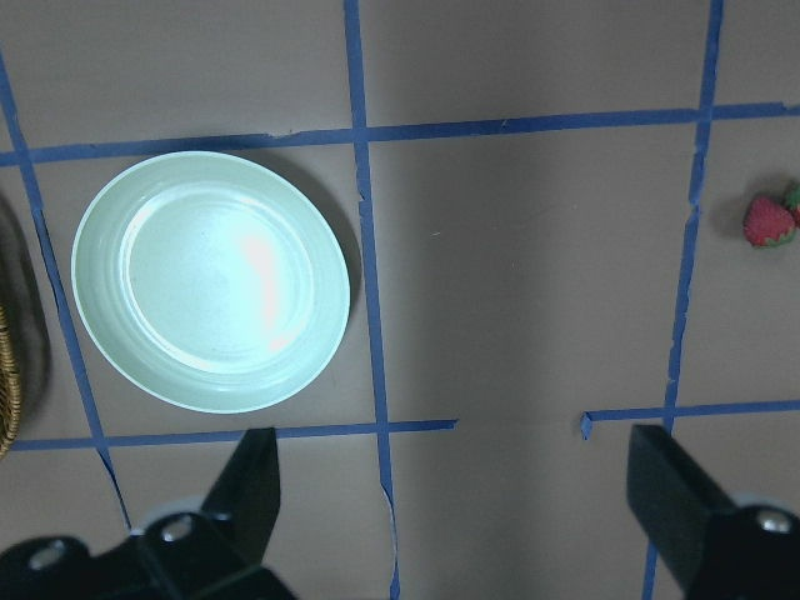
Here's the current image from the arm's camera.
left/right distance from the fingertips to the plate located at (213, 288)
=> left by 16.4 cm
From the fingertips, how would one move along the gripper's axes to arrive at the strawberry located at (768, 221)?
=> right by 23.1 cm; up by 4.0 cm; forward by 26.4 cm
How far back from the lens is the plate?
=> ~43.6 cm
